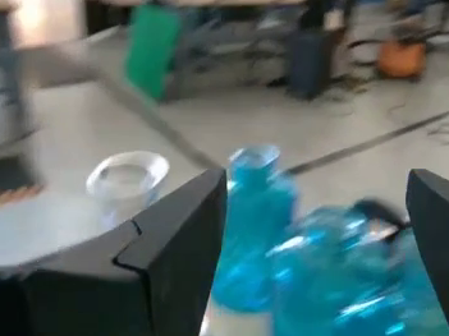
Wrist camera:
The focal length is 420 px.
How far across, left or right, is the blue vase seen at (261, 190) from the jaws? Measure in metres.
0.026 left
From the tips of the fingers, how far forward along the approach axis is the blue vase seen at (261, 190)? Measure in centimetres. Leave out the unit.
14.1
